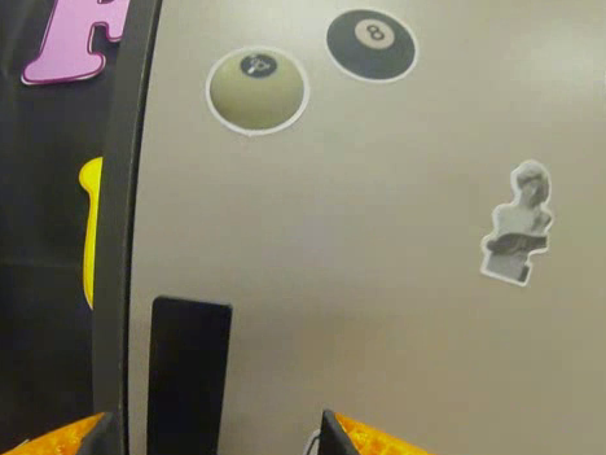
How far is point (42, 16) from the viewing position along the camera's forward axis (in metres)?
0.649

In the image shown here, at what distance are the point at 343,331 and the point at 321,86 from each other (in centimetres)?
12.6

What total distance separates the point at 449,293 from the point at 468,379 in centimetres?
5.0

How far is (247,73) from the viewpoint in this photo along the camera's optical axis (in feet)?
0.605

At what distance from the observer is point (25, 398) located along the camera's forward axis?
57.5cm

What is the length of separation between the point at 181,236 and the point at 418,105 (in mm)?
129

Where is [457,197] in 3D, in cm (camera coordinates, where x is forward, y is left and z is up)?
(18.6, -7.2, 1.6)

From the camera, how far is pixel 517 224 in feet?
0.616

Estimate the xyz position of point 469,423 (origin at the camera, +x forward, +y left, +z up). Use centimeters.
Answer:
(18.3, -8.9, -11.0)

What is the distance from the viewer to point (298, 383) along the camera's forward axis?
180mm

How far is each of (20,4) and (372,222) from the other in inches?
38.01

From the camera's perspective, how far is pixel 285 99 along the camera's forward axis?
0.606 feet

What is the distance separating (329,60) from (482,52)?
83 mm

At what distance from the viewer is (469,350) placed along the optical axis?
184 mm

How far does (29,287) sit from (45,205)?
163 mm

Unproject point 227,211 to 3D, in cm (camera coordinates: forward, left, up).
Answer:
(18.1, 3.2, 0.8)

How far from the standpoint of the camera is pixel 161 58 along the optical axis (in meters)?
0.183

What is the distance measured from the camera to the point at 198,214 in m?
0.181
